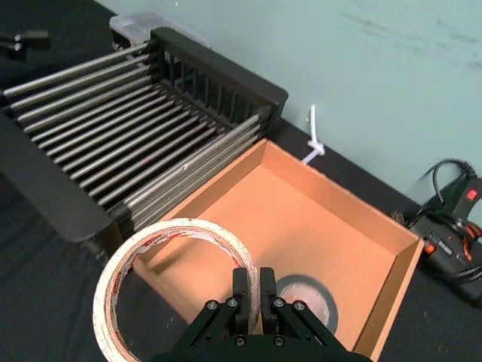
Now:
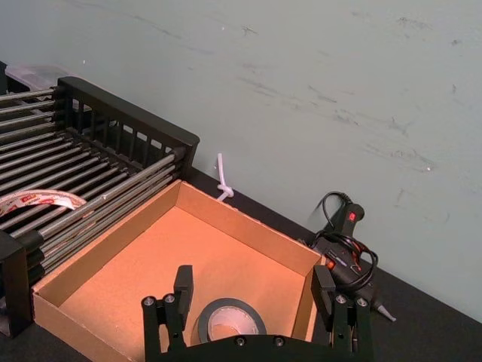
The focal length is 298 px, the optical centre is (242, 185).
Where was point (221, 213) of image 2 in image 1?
[307, 178]
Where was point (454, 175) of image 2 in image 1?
out of view
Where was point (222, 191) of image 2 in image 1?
[312, 149]
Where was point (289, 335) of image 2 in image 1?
[365, 319]
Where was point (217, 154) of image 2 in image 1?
[309, 106]
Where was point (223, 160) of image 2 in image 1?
[316, 113]
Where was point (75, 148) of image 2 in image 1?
[169, 102]
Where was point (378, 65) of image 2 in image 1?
out of view
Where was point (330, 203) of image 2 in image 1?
[445, 172]
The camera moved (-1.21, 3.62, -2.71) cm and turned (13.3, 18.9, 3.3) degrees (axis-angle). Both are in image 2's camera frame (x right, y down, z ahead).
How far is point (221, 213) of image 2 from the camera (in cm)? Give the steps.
In image 1: (307, 178)
Lens distortion: small
Without the rotation = (307, 178) rotated by (-13.3, -18.9, -3.3) degrees = (209, 247)
Shift in y = 247 - 213 = 34 px
Pixels from centre = 247 - 185 = 62 px
Depth = (focal length × move down - pixels from centre × move ahead) / shift = (298 × 3.62 - 62 × (-2.71)) / 34 = (1078.76 - (-168.02)) / 34 = 1246.78 / 34 = 36.7 cm
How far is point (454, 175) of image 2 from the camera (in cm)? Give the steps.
In image 1: out of view, so can't triangulate
Depth ≈ 34.8 cm
